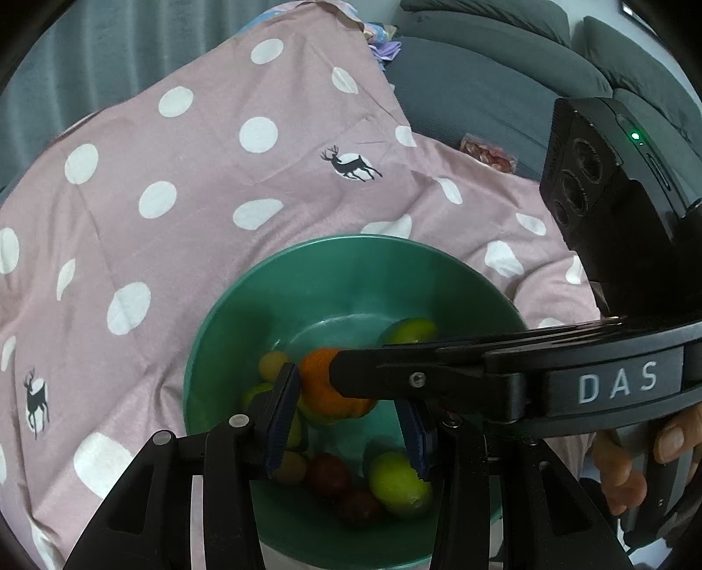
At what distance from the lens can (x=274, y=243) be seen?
0.927ft

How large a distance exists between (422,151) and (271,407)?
22.23 inches

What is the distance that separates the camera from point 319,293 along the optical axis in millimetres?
209

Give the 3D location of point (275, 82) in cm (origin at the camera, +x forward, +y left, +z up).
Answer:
(35.8, 13.3, 39.1)

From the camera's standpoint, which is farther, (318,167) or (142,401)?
(318,167)

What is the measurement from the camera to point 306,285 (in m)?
0.20

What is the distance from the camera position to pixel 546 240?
1.254 ft

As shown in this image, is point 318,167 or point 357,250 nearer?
point 357,250

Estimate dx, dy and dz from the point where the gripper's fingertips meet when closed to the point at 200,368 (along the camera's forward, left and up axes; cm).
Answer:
(0.1, 8.3, -0.4)

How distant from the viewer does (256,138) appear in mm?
385

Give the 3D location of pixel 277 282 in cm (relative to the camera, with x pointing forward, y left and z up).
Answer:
(18.5, 5.0, 1.2)

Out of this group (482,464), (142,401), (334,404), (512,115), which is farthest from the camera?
(512,115)

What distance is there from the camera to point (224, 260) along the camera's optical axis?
0.27 meters

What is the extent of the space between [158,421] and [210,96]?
0.50m

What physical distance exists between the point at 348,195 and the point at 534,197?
15.12 inches

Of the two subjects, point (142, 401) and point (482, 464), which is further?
point (142, 401)

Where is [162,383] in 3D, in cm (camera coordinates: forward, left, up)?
(15.7, 13.7, -6.2)

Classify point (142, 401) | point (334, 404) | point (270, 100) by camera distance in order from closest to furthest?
1. point (334, 404)
2. point (142, 401)
3. point (270, 100)

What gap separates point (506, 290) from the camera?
0.28 meters

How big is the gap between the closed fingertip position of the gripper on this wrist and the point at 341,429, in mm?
76

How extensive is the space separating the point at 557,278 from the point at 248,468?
1.363 feet

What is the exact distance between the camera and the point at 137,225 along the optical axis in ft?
0.98

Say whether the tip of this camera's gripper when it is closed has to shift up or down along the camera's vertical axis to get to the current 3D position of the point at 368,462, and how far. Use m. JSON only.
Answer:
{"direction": "down", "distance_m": 0.079}

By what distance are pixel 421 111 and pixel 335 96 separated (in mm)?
211

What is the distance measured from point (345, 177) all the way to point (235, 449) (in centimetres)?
42.7

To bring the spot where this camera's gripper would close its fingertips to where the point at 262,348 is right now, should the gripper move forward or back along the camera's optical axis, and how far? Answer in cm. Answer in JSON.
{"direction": "forward", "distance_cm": 6.1}

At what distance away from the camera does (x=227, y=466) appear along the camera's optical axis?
5.5 centimetres
